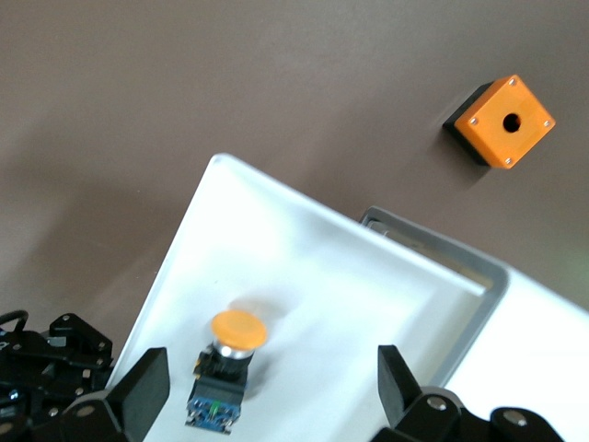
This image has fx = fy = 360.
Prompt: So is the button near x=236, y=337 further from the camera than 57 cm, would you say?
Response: Nope.

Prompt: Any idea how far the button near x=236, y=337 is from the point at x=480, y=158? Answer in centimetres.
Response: 37.8 cm.

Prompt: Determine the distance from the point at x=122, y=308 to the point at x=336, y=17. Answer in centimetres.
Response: 46.3 cm.

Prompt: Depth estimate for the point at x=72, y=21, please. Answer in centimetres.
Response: 40.6 cm.

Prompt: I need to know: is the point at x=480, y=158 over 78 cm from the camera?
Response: Nope.

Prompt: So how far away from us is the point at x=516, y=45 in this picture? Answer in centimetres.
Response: 44.0 cm.

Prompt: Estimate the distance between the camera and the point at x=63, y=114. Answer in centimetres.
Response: 42.5 cm.

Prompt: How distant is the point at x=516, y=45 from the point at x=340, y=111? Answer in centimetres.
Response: 23.5 cm.

